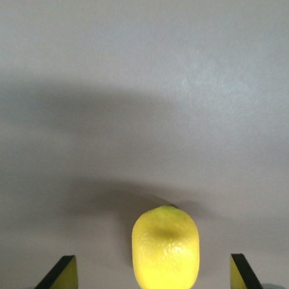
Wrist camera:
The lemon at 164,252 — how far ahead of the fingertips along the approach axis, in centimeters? That'd be 3.4 centimeters.
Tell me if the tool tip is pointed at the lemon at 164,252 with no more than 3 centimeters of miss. yep
